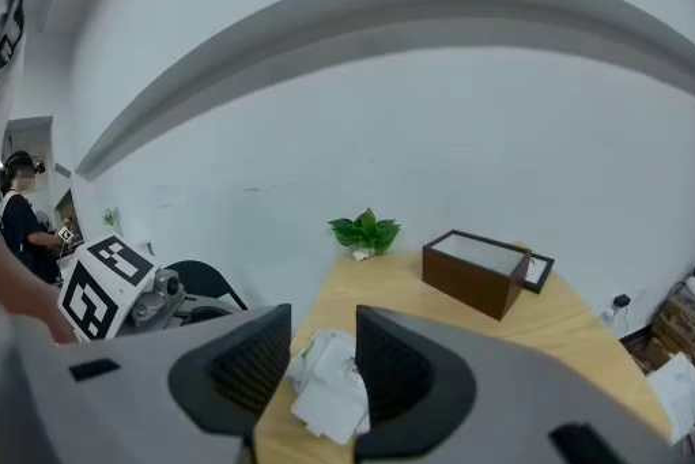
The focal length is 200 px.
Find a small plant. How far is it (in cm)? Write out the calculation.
Pixel: (369, 237)
Opposite edges: (340, 242), (396, 224)
Span in the image = √((396 - 340)² + (242 - 224)²) = 59 px
Actual span ≈ 18.2 cm
Distance from the camera = focal length × actual span / span in the image = 200 × 18.2 / 59 = 61.7 cm
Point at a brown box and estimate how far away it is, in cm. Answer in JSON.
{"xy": [484, 272], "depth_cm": 30.8}
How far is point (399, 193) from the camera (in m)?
0.591
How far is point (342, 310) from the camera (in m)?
0.427
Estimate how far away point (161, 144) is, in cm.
88.5
